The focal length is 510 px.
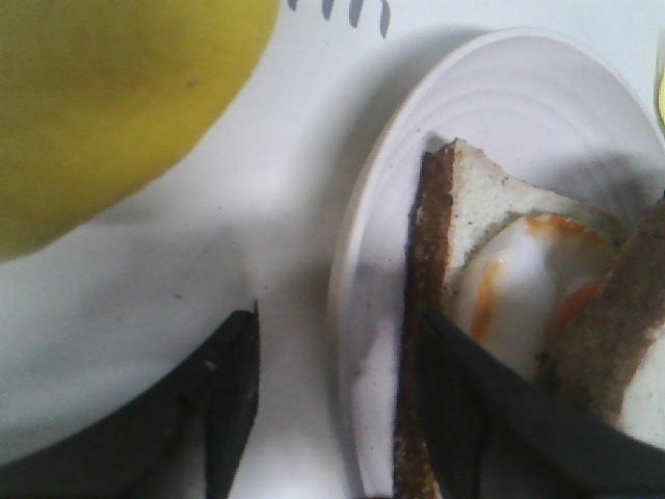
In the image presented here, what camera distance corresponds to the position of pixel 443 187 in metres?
0.152

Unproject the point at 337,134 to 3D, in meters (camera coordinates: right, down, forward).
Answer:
(0.001, -0.027, 0.152)

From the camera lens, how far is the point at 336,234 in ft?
0.493

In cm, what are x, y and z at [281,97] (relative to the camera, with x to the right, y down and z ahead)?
(-1.4, -3.6, 14.0)

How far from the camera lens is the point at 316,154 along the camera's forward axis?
147mm

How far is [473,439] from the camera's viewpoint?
0.086 m

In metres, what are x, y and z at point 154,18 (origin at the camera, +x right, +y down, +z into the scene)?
(-0.022, -0.026, 0.063)

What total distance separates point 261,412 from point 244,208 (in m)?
0.053

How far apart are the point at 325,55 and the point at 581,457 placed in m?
0.121

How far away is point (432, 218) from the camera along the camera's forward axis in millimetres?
153

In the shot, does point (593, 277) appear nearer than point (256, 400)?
No

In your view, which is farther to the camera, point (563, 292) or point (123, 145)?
point (563, 292)

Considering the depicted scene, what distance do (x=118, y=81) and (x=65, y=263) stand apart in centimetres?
5.9

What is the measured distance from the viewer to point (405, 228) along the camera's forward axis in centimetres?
16.4

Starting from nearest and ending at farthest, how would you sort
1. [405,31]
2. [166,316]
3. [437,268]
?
[166,316] < [437,268] < [405,31]

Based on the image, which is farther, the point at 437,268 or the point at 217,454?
the point at 437,268

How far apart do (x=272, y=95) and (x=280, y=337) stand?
0.066m

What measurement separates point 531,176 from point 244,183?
4.83 inches

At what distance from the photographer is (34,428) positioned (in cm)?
10.4

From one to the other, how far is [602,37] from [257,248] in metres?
0.209

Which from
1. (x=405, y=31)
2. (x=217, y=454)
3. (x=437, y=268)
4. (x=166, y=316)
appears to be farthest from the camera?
(x=405, y=31)

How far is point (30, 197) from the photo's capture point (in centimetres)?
6.5

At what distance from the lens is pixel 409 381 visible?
0.492ft
